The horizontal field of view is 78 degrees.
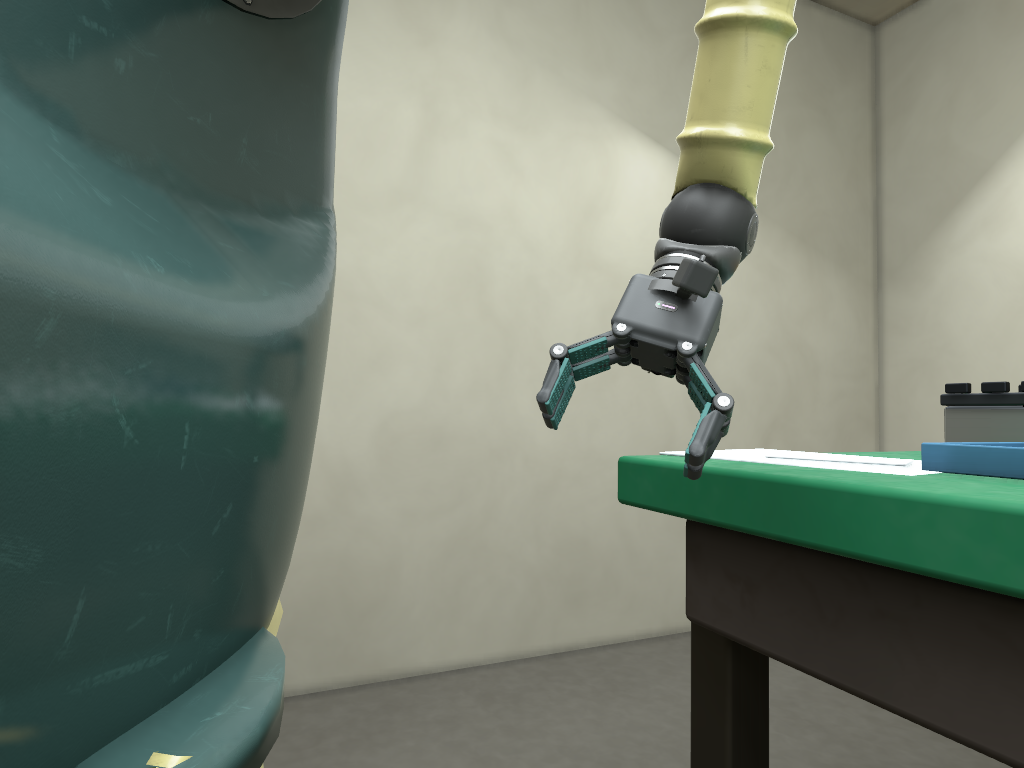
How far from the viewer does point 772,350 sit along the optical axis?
2.61 meters

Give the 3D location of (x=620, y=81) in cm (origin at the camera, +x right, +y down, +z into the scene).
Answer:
(40.2, -112.1, 233.9)

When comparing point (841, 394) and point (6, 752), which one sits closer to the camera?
point (6, 752)

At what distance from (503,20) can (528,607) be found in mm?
1983

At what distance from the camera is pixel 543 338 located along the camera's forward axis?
7.104 feet

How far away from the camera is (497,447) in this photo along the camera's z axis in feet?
6.82

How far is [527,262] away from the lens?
215.0 centimetres

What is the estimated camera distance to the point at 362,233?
6.294 feet

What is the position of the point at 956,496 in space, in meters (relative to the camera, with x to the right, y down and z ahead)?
(0.300, 0.076, 0.426)

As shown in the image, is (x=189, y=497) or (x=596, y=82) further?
(x=596, y=82)

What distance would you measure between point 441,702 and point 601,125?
1977mm

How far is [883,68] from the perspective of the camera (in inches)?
114.58

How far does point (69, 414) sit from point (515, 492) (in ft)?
6.65

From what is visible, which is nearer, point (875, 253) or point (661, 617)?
point (661, 617)

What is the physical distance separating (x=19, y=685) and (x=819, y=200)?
3.13m

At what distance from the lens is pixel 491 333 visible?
2085mm

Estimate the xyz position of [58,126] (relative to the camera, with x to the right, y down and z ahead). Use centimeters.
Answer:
(-11.9, -6.8, 16.6)

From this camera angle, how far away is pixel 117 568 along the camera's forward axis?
0.409 ft

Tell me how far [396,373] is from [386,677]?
3.011 ft

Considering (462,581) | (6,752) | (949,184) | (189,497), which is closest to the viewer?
(6,752)

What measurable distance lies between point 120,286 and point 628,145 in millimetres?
2440

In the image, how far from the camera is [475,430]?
6.723 ft

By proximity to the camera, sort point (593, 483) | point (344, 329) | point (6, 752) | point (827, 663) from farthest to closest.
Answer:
point (593, 483) > point (344, 329) > point (827, 663) > point (6, 752)
